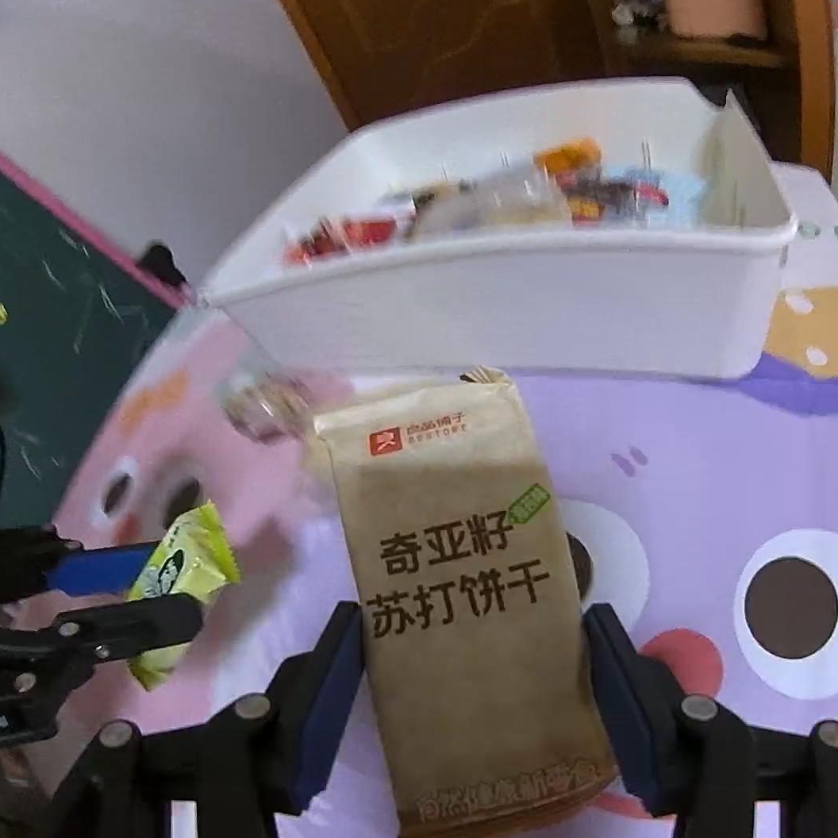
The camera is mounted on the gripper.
<question>A point further along the ray from the green snack pack at x=186, y=583 past the brown cracker pack at x=472, y=606 lies on which side of the brown cracker pack at x=472, y=606, left or right?</question>
<answer>right</answer>
<question>Supposing the image were spun a quarter turn twice, would the green snack pack at x=186, y=583 lie to the right or left of the brown cracker pack at x=472, y=606?</question>
<answer>right</answer>
